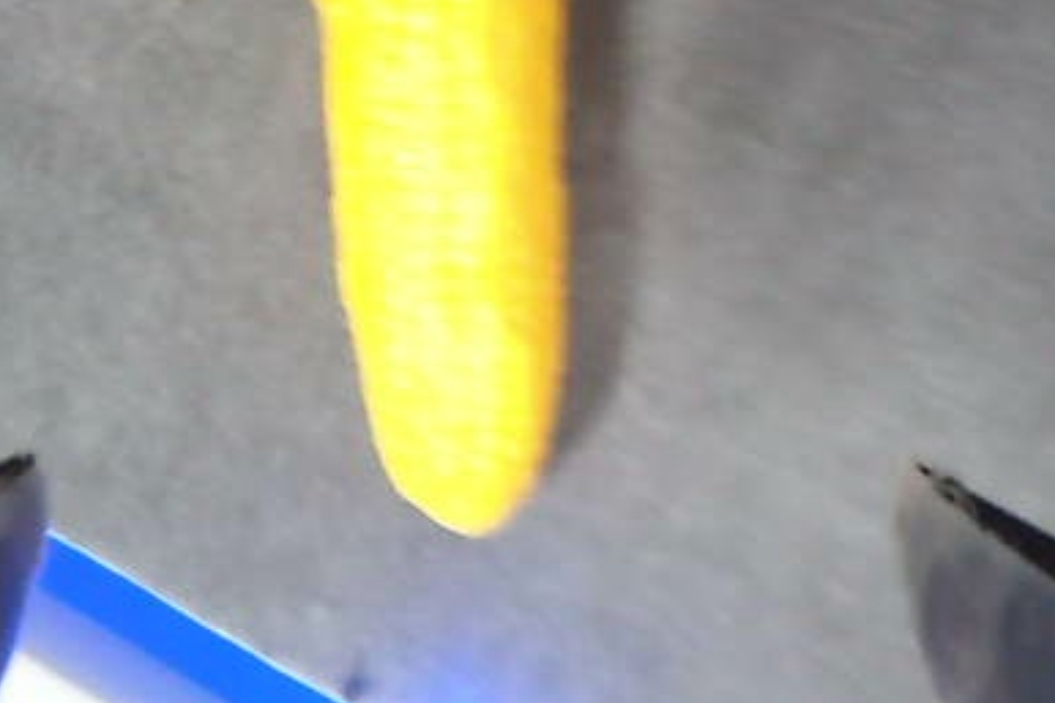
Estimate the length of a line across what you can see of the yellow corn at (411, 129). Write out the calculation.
Actual size ≈ 4.0 cm
Edge pixels: (329, 129), (561, 129)
Size in the image = 561 − 329 = 232 px
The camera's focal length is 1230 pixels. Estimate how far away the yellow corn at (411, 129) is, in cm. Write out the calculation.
Depth = focal length × actual size / size in the image = 1230 × 4.0 / 232 = 21.2 cm
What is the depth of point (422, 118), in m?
0.202
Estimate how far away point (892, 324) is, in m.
0.221
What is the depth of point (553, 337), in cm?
21.7
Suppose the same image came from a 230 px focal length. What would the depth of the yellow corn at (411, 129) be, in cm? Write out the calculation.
Depth = focal length × actual size / size in the image = 230 × 4.0 / 232 = 4.0 cm
